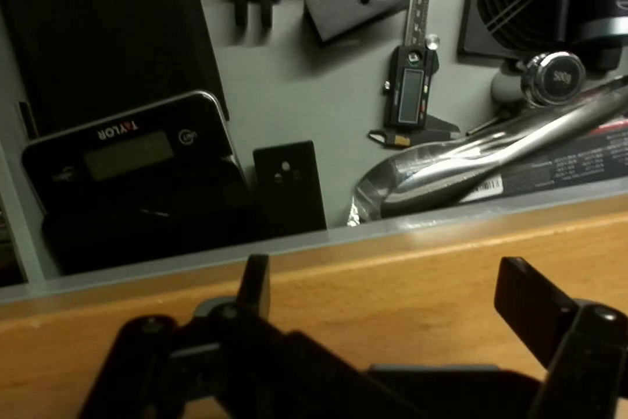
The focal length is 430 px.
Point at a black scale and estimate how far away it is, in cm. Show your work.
Position in the image: (135, 175)
Endpoints: (44, 220), (234, 162)
Span in the image = √((234 - 44)² + (220 - 162)²) = 199 px
Actual span ≈ 14.7 cm
Distance = focal length × actual span / span in the image = 430 × 14.7 / 199 = 31.8 cm
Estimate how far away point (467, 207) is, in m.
0.287
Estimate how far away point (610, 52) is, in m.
0.334
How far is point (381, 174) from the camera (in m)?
0.336
